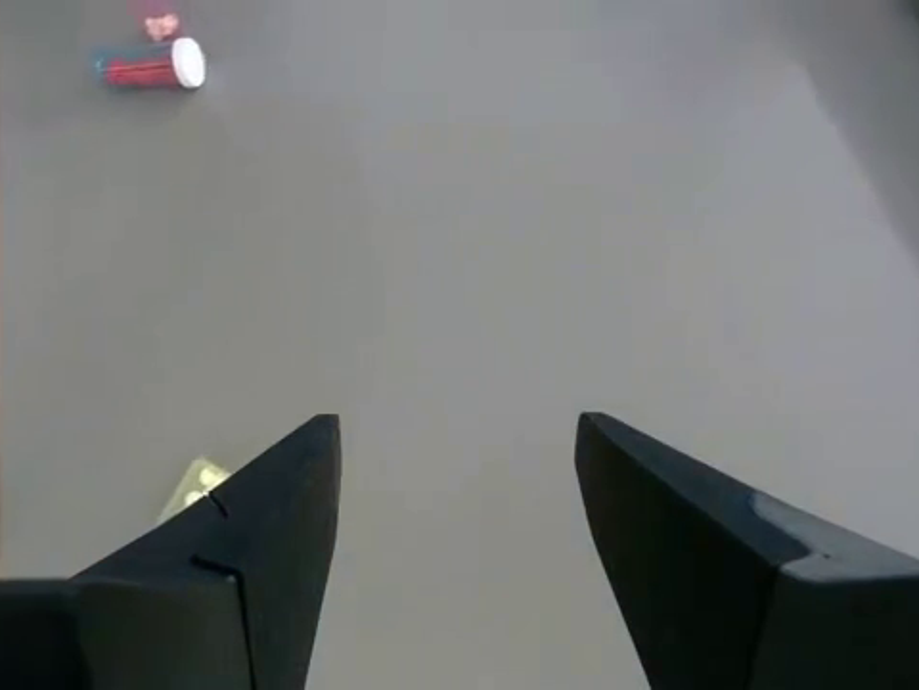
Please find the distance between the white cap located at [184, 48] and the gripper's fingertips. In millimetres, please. 344
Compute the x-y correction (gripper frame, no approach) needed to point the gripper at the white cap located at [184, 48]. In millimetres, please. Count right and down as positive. [-142, -92]
